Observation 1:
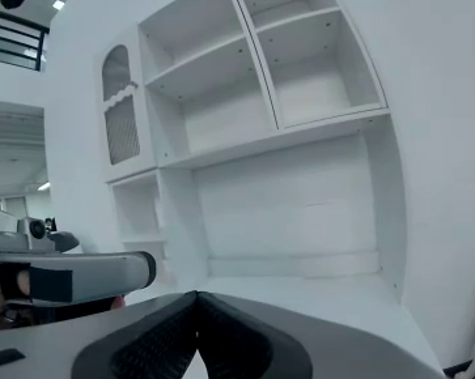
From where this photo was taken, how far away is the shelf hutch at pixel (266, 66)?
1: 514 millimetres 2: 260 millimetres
1: 514 millimetres
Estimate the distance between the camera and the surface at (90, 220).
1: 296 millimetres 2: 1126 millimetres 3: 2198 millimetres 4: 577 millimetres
2: 1126 millimetres
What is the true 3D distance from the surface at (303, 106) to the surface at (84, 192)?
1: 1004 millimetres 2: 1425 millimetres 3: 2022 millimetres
2: 1425 millimetres
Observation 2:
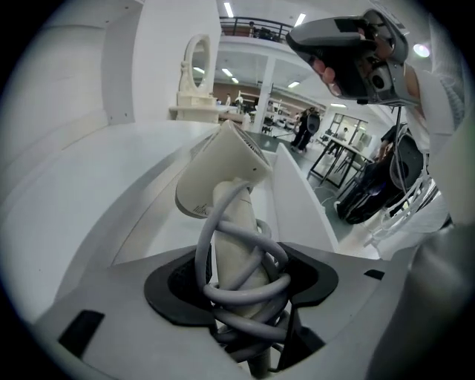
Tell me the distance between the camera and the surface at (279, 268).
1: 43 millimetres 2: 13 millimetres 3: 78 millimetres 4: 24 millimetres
3: 78 millimetres
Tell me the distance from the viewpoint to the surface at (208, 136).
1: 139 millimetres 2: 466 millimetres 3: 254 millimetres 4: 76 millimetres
3: 254 millimetres
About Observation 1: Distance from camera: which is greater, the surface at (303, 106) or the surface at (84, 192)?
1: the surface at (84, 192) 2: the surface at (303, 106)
1: the surface at (84, 192)
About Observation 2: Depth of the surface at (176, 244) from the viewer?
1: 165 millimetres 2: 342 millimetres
1: 165 millimetres
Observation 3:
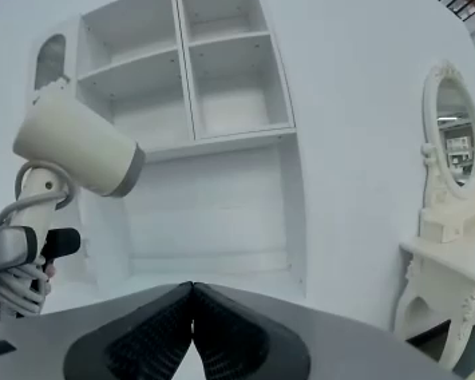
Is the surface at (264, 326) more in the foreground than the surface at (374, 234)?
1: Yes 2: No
1: Yes
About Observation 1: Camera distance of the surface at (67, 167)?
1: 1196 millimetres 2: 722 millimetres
1: 1196 millimetres
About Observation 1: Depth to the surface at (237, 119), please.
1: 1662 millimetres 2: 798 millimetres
2: 798 millimetres
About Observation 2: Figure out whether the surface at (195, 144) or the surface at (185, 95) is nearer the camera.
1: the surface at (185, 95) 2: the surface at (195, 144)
2: the surface at (195, 144)
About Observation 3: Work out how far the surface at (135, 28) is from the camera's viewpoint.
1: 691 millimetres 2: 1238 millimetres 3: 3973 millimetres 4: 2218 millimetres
1: 691 millimetres
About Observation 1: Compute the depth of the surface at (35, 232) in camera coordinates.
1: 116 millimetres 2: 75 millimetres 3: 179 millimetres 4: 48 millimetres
1: 116 millimetres
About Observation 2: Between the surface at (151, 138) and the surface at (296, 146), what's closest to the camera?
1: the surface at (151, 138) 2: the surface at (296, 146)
1: the surface at (151, 138)
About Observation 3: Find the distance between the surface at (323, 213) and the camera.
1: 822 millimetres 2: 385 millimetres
1: 822 millimetres
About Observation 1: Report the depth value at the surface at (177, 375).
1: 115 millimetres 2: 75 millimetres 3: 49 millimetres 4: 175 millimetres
2: 75 millimetres
